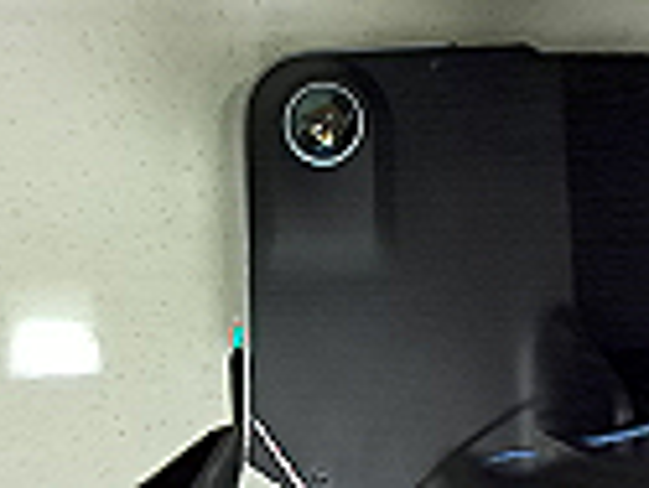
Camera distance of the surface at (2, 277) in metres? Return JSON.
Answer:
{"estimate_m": 0.590}
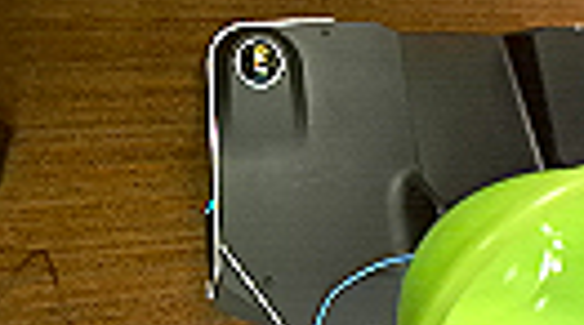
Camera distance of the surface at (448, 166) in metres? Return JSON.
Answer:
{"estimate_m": 0.491}
